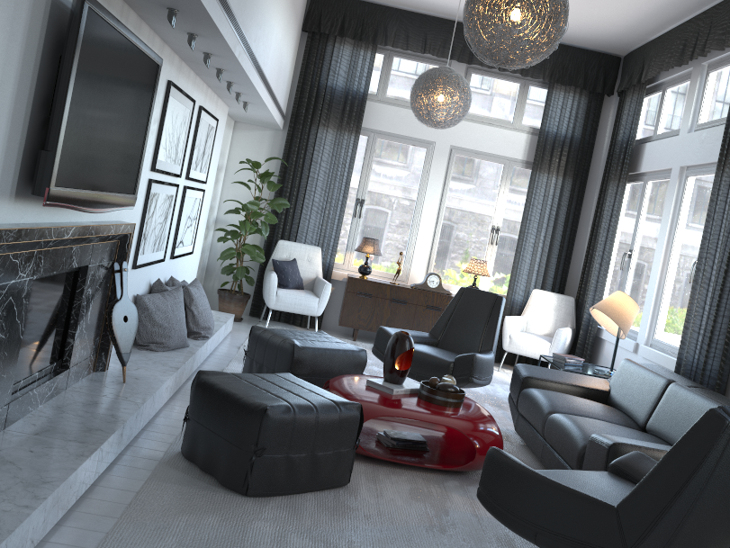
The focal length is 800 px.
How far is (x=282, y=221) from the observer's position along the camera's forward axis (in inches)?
311

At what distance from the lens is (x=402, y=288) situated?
7654 millimetres

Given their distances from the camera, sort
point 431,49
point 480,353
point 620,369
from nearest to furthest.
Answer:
1. point 620,369
2. point 480,353
3. point 431,49

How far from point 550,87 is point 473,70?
80cm

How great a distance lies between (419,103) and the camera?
6684 millimetres

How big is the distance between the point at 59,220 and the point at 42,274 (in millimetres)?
225

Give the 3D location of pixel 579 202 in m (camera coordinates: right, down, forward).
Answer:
(2.18, -0.72, 8.04)

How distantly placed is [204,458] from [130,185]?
1291 mm

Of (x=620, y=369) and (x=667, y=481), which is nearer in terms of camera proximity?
(x=667, y=481)

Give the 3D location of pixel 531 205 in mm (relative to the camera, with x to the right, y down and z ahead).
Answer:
(1689, -694, 8022)

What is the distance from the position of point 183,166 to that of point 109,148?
205 centimetres

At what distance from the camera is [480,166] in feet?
26.6

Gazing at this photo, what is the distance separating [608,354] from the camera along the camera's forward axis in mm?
7162

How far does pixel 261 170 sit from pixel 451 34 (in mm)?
2327

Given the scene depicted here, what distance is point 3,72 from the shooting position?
7.97ft

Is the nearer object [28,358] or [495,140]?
[28,358]

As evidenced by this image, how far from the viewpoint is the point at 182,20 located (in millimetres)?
3584

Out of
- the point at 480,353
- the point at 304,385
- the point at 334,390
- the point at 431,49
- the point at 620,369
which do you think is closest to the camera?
the point at 304,385

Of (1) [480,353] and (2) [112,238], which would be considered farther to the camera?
(1) [480,353]

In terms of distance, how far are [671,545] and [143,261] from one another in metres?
3.32

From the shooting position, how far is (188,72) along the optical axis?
4.98 metres

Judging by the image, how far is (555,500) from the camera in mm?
2627

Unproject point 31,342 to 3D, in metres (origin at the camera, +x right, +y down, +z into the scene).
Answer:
(-1.32, 0.27, 3.21)
